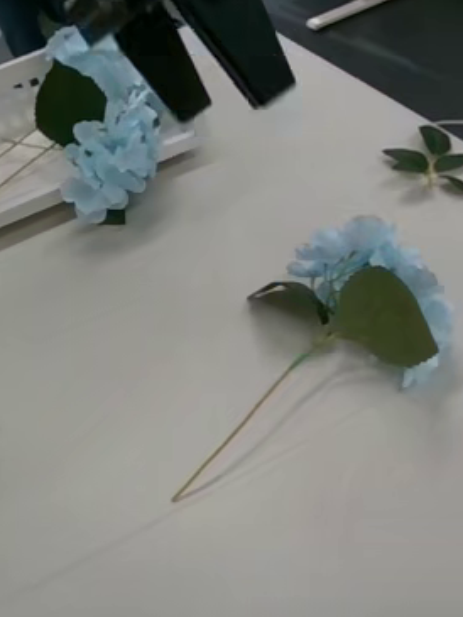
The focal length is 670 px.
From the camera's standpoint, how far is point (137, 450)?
1.870 ft

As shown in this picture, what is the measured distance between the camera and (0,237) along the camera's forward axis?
2.752ft

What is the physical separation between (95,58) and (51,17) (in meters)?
0.550

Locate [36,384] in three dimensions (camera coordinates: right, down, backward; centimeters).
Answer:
(-19.0, 7.4, -64.6)

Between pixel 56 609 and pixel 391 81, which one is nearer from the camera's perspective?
pixel 56 609

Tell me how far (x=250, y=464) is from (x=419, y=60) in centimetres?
225.0

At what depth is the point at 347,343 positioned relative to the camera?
60.5 cm

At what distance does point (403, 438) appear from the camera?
529 millimetres

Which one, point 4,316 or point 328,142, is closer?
point 4,316

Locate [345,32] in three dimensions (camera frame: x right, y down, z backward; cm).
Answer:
(47.0, -113.9, -269.5)

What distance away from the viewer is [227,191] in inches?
31.88

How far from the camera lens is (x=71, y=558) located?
51.2cm

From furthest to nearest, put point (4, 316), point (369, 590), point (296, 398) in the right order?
point (4, 316) → point (296, 398) → point (369, 590)

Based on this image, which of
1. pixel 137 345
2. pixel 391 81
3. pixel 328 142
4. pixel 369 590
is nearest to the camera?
pixel 369 590

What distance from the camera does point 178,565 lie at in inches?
19.39

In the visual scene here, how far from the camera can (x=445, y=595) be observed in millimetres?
443

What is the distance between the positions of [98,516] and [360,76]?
7.317 ft

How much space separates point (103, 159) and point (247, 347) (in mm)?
284

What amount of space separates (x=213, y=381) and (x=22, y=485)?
18.7cm

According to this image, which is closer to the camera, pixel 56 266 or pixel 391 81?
pixel 56 266

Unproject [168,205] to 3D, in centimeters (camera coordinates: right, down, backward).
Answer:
(-7.9, -12.8, -81.4)

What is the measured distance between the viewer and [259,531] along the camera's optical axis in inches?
19.62

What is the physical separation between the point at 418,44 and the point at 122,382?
2.309 m
